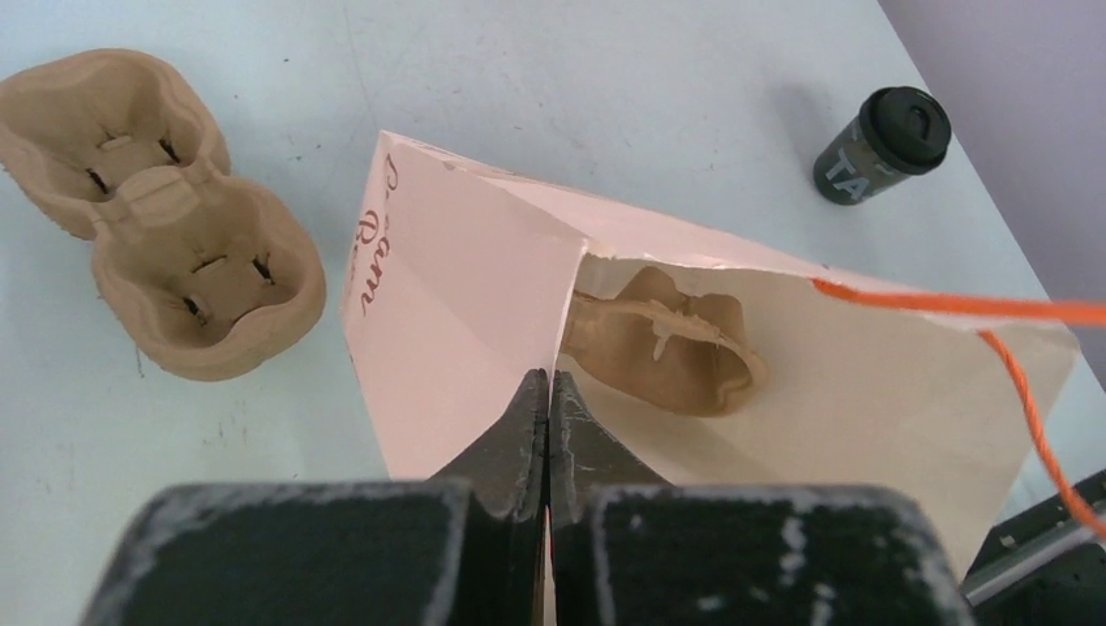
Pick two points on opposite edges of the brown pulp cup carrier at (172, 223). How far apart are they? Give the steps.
Physical span ≈ 21.8 cm
Edge pixels: (52, 63), (271, 355)
Span in the image = √((271 − 52)² + (355 − 63)²) = 365 px
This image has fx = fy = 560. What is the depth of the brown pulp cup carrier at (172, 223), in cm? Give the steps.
Distance from the camera = focal length × physical span / span in the image = 560 × 21.8 / 365 = 33.4 cm
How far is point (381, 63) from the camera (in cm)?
48.3
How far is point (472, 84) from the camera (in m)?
0.503
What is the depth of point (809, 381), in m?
0.270
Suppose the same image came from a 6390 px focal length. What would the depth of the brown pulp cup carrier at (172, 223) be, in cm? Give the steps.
Distance from the camera = focal length × physical span / span in the image = 6390 × 21.8 / 365 = 381.6 cm
